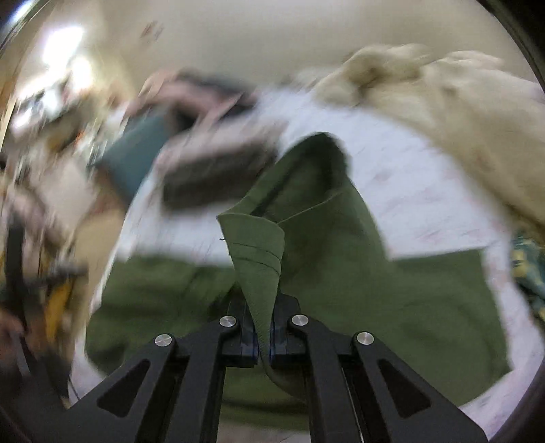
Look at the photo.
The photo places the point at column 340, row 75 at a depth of 68.6 centimeters.
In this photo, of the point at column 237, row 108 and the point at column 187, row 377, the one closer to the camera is the point at column 187, row 377.
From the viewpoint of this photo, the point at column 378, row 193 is 35.5 centimeters away.
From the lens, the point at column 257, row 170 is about 42.2 centimeters away.
